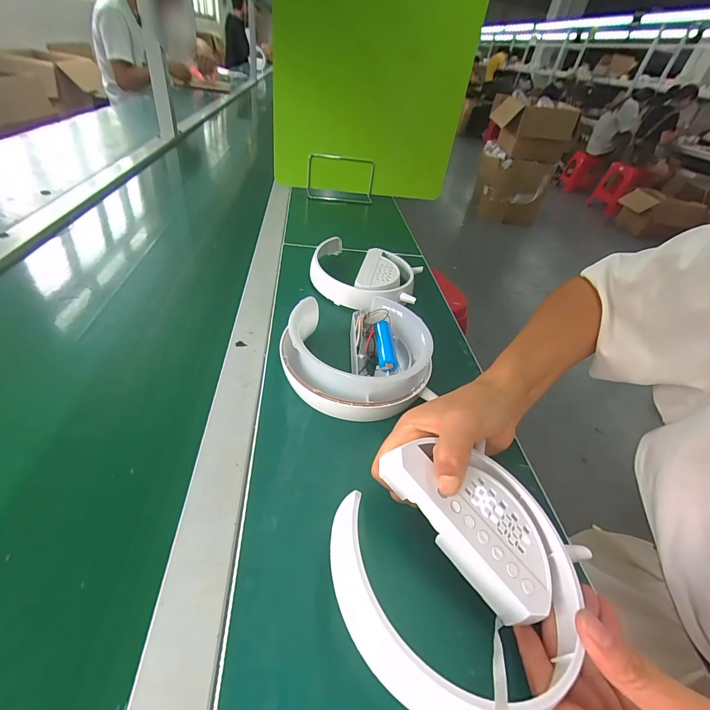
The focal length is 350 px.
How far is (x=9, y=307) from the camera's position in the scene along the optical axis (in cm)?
52.1

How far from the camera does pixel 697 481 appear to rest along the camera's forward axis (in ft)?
0.78

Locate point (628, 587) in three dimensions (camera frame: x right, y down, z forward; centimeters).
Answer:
(24.7, 21.0, 31.9)

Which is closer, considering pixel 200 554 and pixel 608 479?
pixel 200 554

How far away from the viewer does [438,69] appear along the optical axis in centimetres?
64.3

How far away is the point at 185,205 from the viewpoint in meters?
1.16

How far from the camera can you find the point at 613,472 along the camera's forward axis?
1278mm

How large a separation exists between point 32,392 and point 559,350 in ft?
2.45

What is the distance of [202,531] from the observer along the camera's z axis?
0.24m

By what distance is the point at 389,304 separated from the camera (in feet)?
1.31

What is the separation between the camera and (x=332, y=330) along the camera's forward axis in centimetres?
43.1

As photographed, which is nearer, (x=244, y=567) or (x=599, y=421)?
(x=244, y=567)

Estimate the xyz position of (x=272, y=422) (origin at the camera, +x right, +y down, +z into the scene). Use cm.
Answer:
(-7.5, 6.1, 32.0)

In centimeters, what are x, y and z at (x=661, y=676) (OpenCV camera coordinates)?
(14.4, 15.1, 16.6)

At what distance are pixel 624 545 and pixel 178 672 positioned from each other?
427mm

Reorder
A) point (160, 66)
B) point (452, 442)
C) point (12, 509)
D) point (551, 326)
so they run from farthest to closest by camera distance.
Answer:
1. point (160, 66)
2. point (12, 509)
3. point (551, 326)
4. point (452, 442)

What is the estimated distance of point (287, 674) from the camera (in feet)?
0.64

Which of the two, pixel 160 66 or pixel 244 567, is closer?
pixel 244 567

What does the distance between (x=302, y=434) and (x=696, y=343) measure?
0.31m

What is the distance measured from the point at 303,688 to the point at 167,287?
1309mm

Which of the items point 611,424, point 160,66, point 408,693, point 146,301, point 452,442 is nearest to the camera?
point 408,693

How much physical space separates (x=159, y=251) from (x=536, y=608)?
1357mm

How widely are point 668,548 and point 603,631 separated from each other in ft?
0.40
